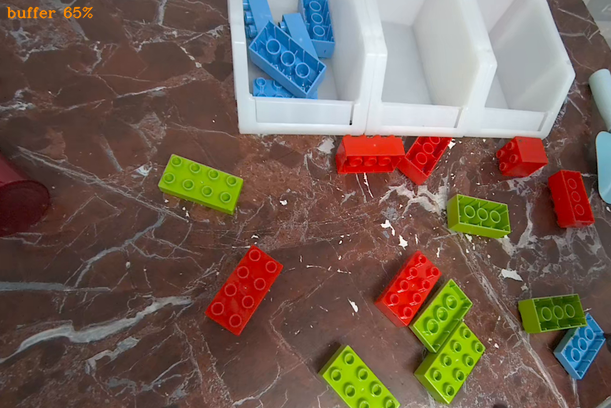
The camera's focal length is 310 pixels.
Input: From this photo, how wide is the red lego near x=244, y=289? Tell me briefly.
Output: About 32 mm.
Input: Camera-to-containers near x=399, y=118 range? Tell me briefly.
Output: The camera is 311 mm from the containers near x=399, y=118.
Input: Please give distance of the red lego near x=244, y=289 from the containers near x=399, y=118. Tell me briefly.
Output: Roughly 215 mm in a straight line.
